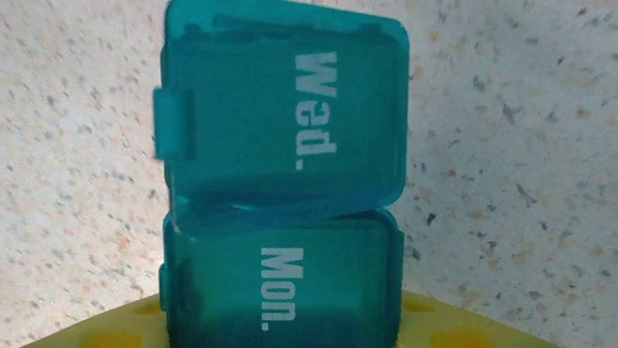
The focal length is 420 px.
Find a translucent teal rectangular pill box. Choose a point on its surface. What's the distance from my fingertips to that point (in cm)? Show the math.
Where the fingertips would meet: pixel (283, 309), depth ≈ 9.3 cm
Translucent teal rectangular pill box: pixel (281, 96), depth ≈ 6.7 cm
Forward = object depth - fingertip depth = 6.7 - 9.3 = -2.6 cm
Right of the fingertips ≈ -0.1 cm
Down from the fingertips ≈ -4.4 cm
Total distance = √(forward² + right² + down²) = √((-2.6)² + (-0.1)² + (-4.4)²) = 5.1 cm
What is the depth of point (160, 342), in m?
0.067
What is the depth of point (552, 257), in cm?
11.3
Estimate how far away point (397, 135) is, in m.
0.068
